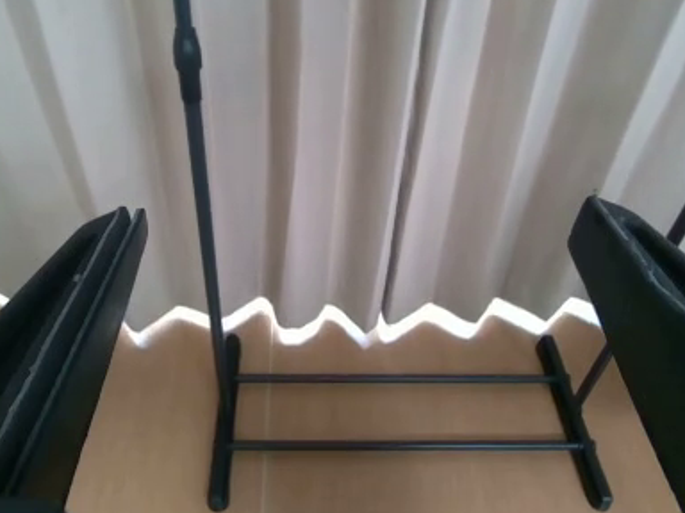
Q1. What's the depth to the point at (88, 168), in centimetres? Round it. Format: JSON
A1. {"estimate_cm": 107}

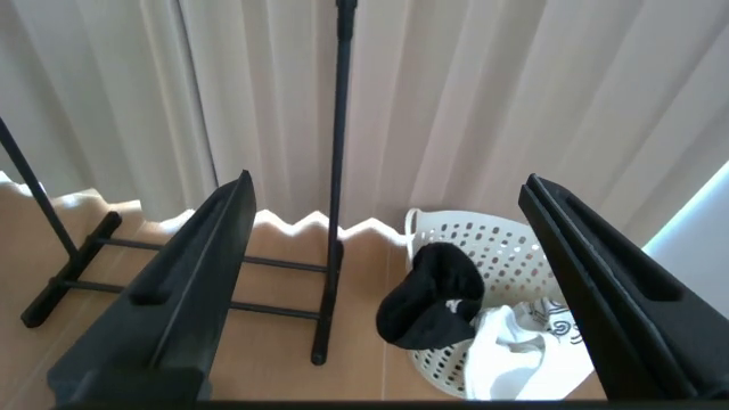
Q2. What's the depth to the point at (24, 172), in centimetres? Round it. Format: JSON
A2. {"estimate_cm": 86}

